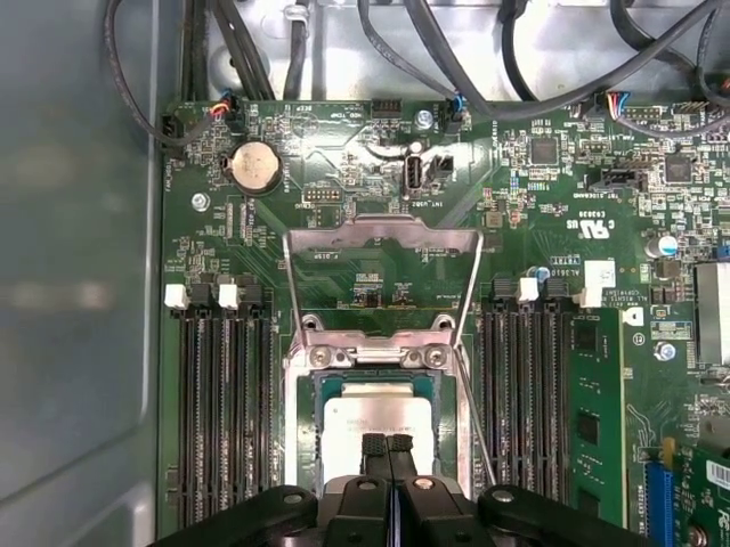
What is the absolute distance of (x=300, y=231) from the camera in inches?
7.20

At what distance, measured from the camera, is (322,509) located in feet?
0.345

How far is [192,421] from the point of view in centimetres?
18.2

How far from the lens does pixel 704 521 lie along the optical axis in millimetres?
159

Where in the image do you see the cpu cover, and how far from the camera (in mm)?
[382, 234], 185 mm

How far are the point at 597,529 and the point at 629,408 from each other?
117 mm

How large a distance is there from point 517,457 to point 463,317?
0.061m

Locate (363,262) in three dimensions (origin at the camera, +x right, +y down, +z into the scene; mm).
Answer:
(0, -7, 189)

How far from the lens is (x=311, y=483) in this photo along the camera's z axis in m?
0.183

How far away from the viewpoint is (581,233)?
19.1 cm

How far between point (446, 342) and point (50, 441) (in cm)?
13.6

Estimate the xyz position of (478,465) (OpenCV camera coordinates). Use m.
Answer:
(0.047, 0.076, 0.184)

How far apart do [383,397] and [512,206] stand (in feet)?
0.314

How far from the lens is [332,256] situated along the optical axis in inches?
7.45

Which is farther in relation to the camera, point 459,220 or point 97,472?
point 459,220

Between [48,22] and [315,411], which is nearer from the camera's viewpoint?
[48,22]

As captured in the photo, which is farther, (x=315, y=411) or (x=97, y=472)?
(x=315, y=411)

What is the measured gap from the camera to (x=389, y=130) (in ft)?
0.634

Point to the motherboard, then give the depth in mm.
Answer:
(343,160), 192 mm
